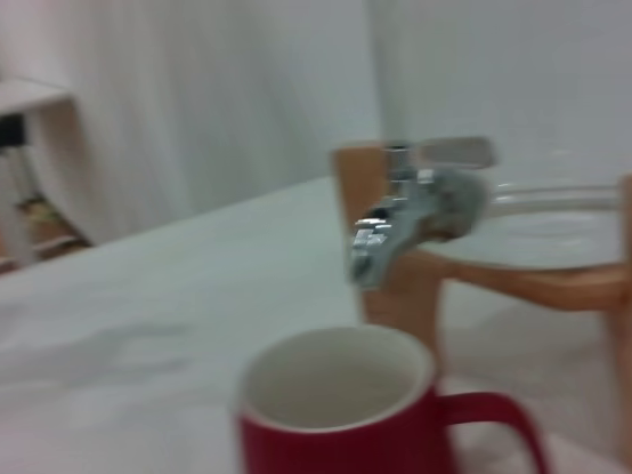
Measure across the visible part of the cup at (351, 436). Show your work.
Real size ~ 12.6 cm
Edges: (241, 436), (540, 436)
Apparent size = 540 - 241 = 299 px
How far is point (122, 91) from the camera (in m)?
1.542
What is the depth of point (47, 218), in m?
3.072
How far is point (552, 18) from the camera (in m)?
0.251
